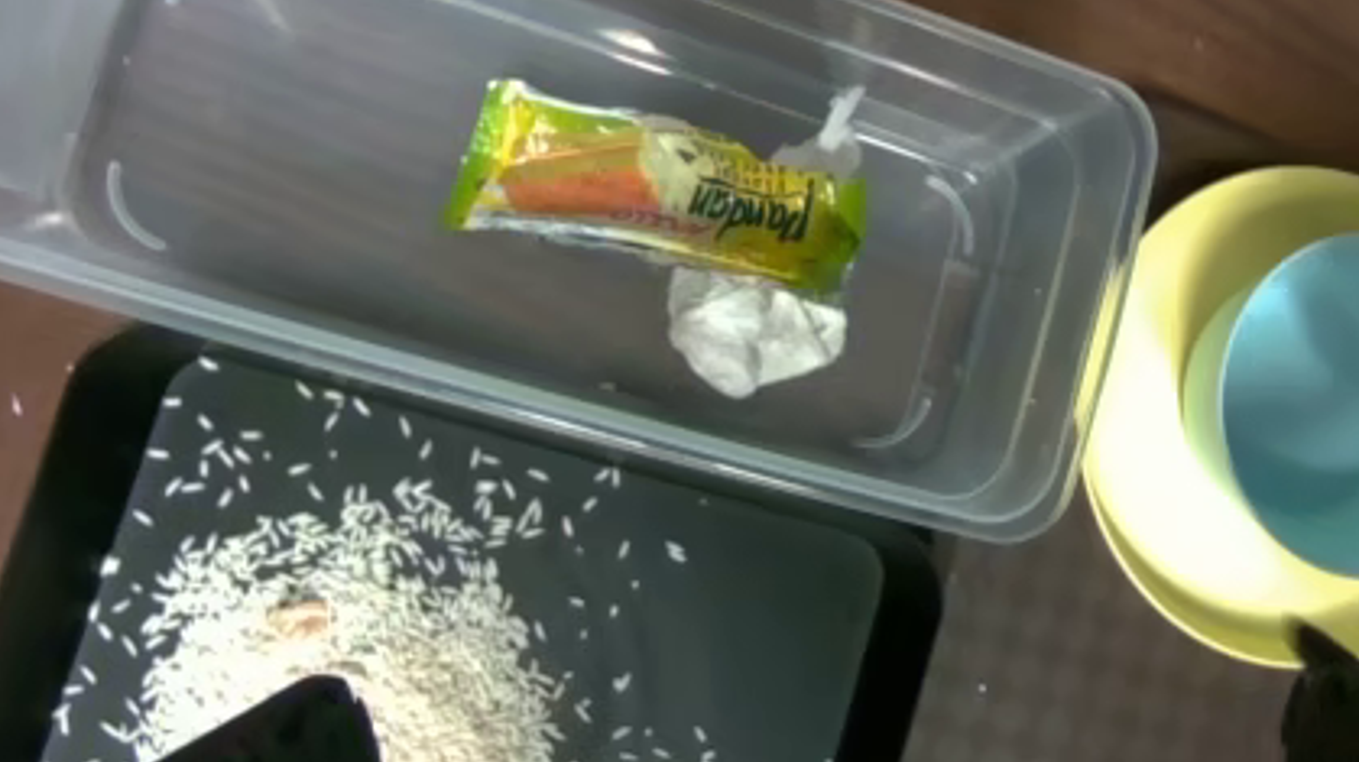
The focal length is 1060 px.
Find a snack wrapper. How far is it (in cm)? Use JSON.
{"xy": [601, 176], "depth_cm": 33.9}
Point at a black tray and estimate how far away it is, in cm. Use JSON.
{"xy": [773, 640], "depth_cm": 37.5}
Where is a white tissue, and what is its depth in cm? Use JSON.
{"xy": [754, 335], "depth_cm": 34.1}
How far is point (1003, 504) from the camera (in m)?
0.292
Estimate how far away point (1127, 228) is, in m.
0.297
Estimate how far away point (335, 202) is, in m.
0.355
